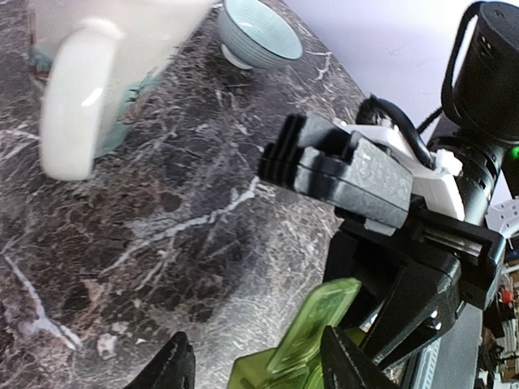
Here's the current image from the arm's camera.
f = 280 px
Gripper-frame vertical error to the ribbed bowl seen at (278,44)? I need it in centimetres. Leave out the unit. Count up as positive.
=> 13.3
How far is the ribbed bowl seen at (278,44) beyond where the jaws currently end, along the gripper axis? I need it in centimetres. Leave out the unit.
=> 30.5
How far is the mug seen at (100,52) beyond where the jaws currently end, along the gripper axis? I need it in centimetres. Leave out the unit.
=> 1.7
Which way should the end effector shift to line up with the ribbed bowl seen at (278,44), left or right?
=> right
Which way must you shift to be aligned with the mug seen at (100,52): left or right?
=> left
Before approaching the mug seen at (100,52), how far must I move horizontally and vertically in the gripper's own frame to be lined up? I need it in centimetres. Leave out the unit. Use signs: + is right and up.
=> [-4.9, 9.9]
